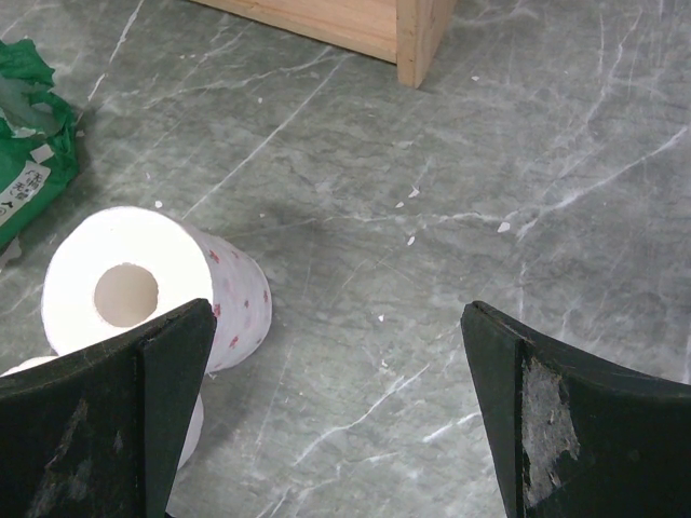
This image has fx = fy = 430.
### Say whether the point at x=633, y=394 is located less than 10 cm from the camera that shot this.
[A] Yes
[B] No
[A] Yes

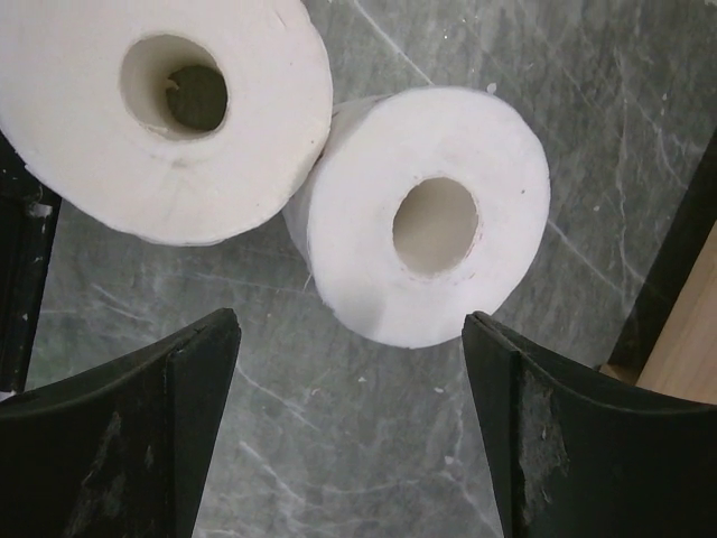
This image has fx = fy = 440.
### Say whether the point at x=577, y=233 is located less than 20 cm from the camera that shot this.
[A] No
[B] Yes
[A] No

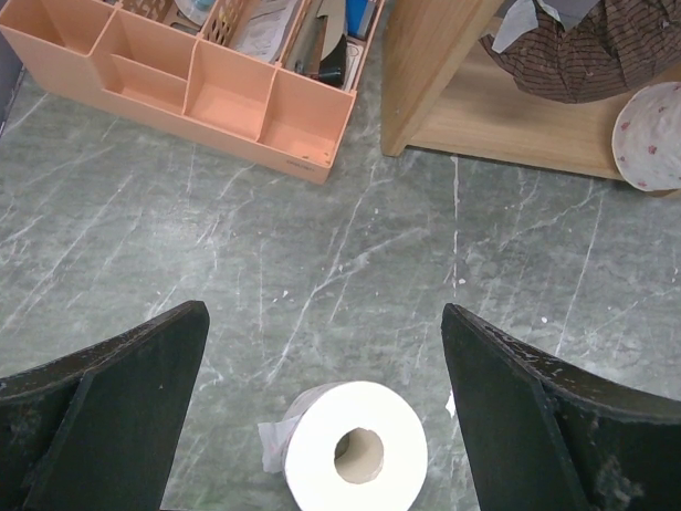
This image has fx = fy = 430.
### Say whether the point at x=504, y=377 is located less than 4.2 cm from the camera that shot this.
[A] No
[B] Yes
[A] No

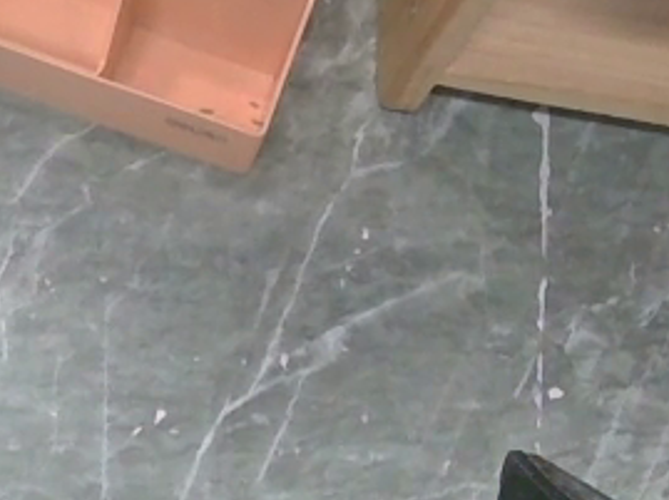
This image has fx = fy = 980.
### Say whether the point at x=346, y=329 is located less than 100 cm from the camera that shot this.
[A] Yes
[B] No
[A] Yes

